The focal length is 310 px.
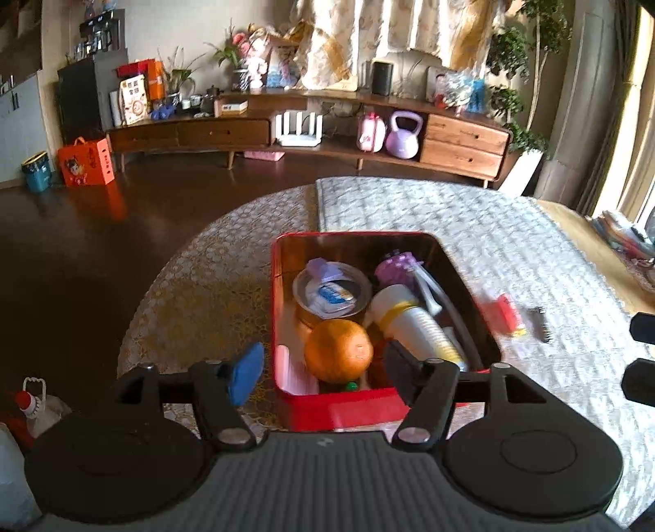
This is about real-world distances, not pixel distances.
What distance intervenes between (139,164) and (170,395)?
7.621 ft

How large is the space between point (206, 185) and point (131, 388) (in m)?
1.735

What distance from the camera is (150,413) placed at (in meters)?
0.059

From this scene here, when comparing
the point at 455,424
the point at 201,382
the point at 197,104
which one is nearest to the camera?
the point at 201,382

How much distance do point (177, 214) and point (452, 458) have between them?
158.3 cm

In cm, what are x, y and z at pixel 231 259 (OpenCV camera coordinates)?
(-12.0, -1.7, 38.4)

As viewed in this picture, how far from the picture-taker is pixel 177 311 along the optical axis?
1.022 ft

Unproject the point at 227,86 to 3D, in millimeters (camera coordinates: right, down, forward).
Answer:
(-630, -1208, 1652)

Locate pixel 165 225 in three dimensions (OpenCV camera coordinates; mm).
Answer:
(-765, -226, 1326)

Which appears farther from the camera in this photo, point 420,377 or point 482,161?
point 482,161

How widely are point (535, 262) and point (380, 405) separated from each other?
15.57 inches

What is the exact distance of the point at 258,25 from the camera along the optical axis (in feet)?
4.536

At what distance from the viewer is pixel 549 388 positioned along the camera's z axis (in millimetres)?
249

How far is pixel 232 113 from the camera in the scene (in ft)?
4.963

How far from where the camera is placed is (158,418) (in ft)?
0.189

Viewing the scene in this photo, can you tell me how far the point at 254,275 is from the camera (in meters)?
0.365

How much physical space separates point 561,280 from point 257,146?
1.620 m

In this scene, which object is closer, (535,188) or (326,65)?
(326,65)

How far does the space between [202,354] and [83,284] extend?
1175mm

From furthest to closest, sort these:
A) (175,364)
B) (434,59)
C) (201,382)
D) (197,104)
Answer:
(197,104), (434,59), (175,364), (201,382)

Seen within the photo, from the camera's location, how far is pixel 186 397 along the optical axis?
0.085m

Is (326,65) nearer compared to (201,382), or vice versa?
(201,382)

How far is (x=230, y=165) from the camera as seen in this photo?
1.733 meters
